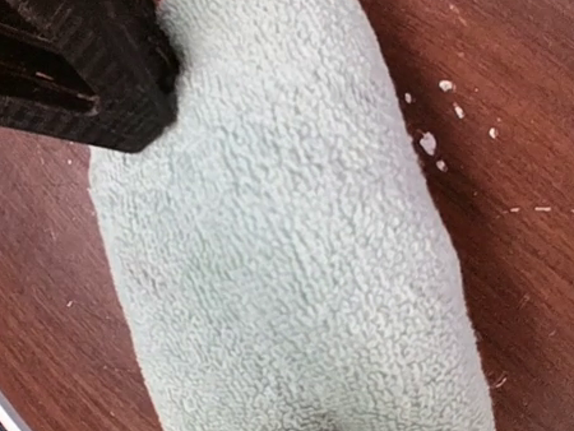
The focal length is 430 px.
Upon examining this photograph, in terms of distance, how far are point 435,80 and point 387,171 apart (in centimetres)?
4.1

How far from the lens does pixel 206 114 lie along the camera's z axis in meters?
0.08

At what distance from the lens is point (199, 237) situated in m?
0.09

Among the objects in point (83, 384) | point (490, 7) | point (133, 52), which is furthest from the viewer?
point (83, 384)

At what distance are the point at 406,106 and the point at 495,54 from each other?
2.8 centimetres

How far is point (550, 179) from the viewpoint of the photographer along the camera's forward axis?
9.3cm

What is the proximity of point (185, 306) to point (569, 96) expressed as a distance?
105 mm

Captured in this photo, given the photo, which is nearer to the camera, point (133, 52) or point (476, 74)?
point (133, 52)

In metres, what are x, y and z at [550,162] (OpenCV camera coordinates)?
(0.065, -0.014, 0.093)

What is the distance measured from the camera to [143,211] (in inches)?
3.55

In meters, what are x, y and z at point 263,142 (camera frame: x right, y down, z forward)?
(-0.004, -0.013, 0.077)

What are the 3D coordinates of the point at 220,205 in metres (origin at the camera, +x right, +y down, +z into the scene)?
(-0.013, -0.002, 0.082)

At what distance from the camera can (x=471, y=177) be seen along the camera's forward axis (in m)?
0.10

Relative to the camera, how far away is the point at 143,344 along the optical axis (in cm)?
9.5

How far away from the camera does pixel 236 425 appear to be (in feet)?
0.28

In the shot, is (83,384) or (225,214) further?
(83,384)

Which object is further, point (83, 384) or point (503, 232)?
point (83, 384)

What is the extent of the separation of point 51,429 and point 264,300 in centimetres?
13.8

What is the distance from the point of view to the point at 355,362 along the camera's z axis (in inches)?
2.93

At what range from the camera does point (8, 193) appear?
0.15 metres

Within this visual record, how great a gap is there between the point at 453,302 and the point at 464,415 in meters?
0.02

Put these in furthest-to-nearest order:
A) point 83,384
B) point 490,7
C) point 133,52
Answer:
1. point 83,384
2. point 490,7
3. point 133,52
